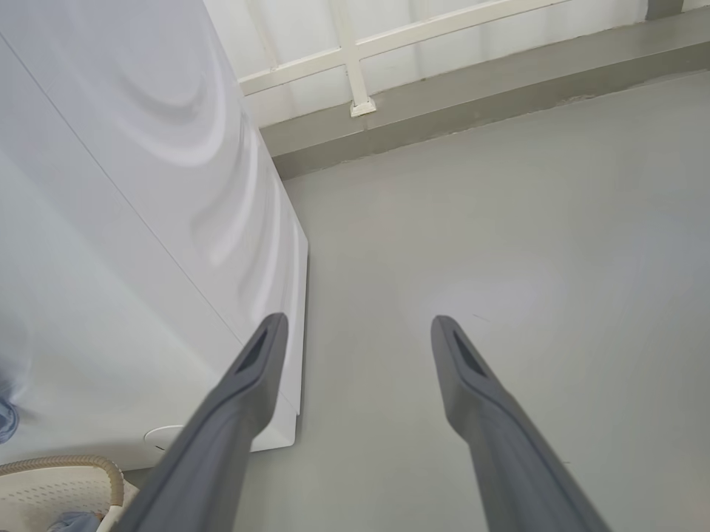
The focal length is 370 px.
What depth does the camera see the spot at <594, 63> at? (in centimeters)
84 cm
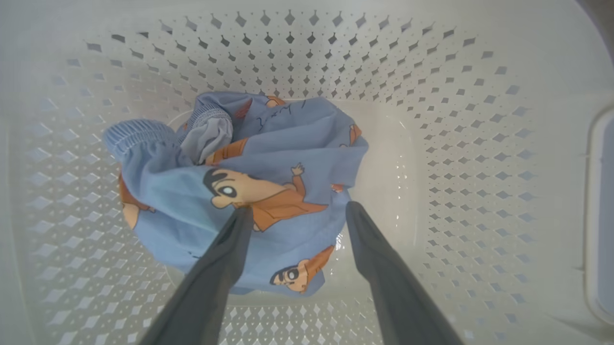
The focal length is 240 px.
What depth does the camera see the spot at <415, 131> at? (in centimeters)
22 cm
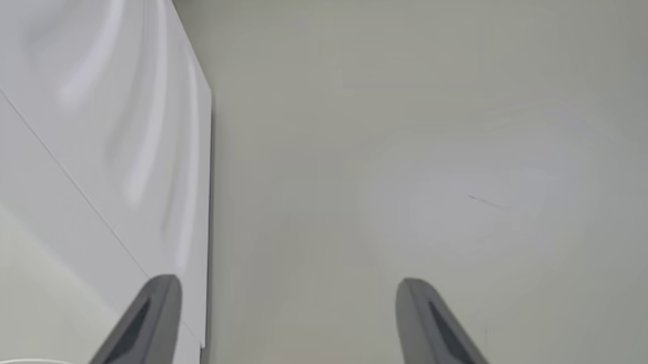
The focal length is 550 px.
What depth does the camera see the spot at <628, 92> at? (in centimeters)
57 cm
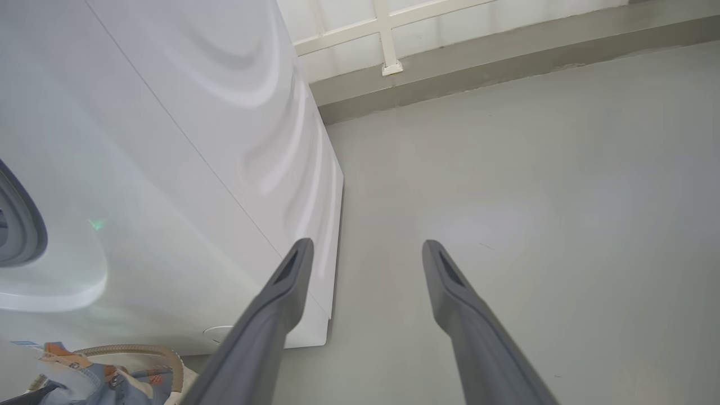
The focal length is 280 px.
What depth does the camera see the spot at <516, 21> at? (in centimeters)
90 cm
